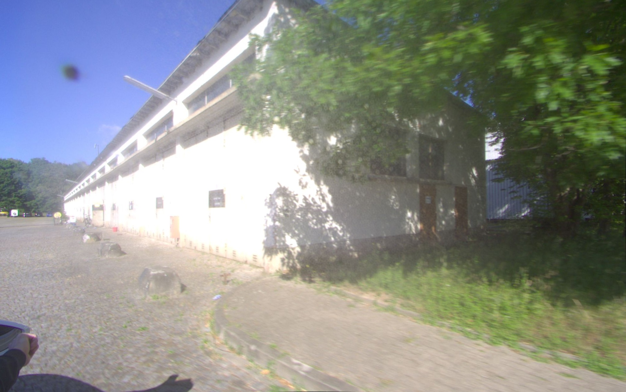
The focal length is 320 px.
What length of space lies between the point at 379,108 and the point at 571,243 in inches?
355

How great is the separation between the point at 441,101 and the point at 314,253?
4.94 metres

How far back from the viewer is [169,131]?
36.0ft

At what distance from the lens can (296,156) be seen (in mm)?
6711

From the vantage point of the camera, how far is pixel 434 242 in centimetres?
1008

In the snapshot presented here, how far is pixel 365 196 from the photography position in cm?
800

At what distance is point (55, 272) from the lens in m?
7.22

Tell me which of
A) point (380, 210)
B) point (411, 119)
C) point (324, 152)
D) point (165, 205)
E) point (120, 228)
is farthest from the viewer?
point (120, 228)

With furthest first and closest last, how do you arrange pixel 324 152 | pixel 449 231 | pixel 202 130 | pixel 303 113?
pixel 449 231
pixel 202 130
pixel 324 152
pixel 303 113

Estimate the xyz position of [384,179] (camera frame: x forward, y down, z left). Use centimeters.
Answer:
(851, -57, -190)

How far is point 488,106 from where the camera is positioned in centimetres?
311

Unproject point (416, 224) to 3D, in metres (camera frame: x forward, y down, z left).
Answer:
(9.47, 0.65, -3.05)

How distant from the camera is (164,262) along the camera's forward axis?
26.9 ft

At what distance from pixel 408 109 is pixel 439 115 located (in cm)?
38

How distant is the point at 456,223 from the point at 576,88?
28.8 feet

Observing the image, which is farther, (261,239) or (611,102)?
(261,239)

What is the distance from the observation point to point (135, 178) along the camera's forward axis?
17.6 m

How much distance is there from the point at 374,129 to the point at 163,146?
11.3 meters

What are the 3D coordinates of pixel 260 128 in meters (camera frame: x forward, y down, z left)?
(3.84, -0.85, 0.64)

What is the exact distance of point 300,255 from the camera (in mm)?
6697

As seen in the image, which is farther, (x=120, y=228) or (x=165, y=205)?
(x=120, y=228)

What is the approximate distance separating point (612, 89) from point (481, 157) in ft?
33.3
